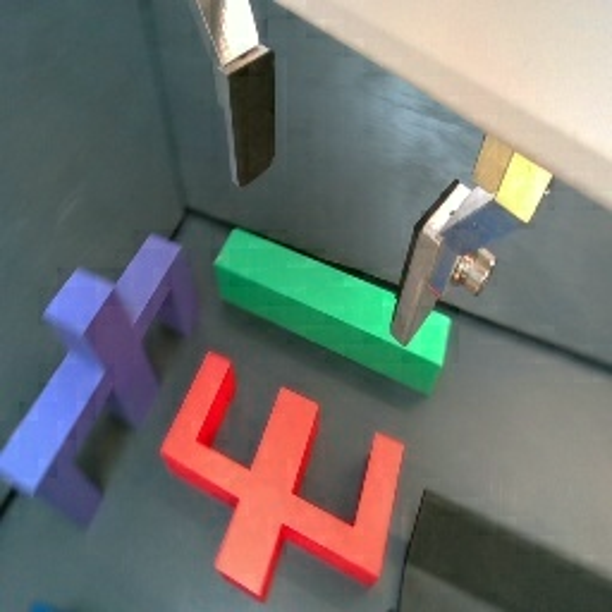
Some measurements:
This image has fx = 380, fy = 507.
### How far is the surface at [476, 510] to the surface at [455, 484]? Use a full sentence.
The surface at [476, 510] and the surface at [455, 484] sit about 1.9 cm from each other.

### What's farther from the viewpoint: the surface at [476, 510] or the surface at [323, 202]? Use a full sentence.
As for the surface at [476, 510] and the surface at [323, 202], the farther away is the surface at [323, 202].

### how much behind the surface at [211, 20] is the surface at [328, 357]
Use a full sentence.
The range offset of the surface at [328, 357] beyond the surface at [211, 20] is 19.1 cm.

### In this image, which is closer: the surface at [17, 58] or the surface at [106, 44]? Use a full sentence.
Depth-wise, of the surface at [17, 58] and the surface at [106, 44], the nearer is the surface at [17, 58].

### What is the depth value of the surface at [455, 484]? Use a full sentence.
From where the picture was taken, the surface at [455, 484] is about 27.7 cm away.

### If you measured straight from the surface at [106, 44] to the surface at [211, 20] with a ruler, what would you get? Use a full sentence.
Between the surface at [106, 44] and the surface at [211, 20], the distance is 29.3 cm.

